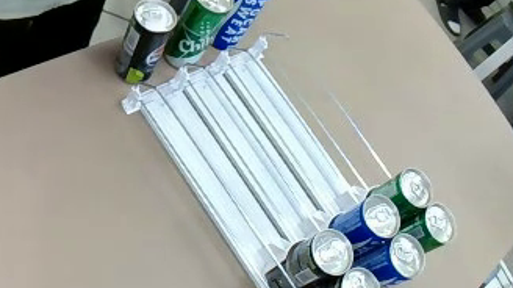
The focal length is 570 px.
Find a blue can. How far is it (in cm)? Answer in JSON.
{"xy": [371, 223], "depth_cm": 60.0}
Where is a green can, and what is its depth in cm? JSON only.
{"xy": [434, 227], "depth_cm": 63.1}
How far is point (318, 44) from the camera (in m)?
0.895
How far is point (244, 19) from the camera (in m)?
0.766
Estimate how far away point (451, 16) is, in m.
2.646
